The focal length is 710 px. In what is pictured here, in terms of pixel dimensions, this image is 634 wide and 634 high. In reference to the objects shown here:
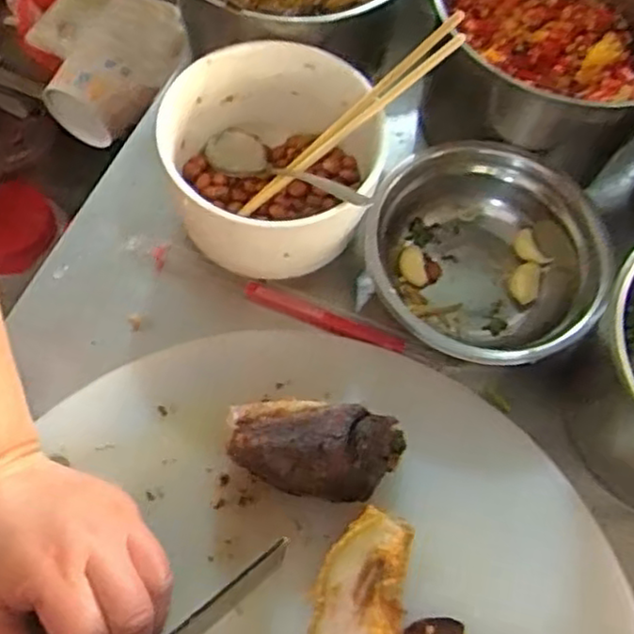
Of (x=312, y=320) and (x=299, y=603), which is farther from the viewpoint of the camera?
(x=312, y=320)

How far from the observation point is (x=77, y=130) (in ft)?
3.028

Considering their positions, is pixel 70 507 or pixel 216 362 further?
pixel 216 362

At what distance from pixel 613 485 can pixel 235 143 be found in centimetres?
32.8

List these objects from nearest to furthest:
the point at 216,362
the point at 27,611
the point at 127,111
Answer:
the point at 27,611
the point at 216,362
the point at 127,111

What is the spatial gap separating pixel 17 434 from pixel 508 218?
33.3 centimetres

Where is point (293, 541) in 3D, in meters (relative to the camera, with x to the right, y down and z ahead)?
(-0.013, 0.123, 0.391)

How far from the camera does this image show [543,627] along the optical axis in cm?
38.1

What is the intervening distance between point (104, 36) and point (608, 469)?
30.94 inches

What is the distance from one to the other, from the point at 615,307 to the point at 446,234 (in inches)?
5.85

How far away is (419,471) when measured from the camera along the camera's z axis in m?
0.411

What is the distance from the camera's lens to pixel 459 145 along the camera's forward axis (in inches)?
18.52

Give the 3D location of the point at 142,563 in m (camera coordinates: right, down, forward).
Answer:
(-0.082, 0.115, 0.331)

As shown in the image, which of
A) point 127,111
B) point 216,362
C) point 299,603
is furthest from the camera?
point 127,111

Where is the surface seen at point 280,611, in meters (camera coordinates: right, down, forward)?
(-0.019, 0.155, 0.375)

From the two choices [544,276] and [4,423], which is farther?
[544,276]

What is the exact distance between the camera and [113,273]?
1.543 feet

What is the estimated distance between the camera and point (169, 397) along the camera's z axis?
0.422 m

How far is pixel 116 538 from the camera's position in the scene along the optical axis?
0.328 m

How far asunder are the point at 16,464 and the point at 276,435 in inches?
5.12

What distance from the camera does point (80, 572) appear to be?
31.2 centimetres

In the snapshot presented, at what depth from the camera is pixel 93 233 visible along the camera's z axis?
19.14 inches

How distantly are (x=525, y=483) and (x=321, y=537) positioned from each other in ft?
0.403
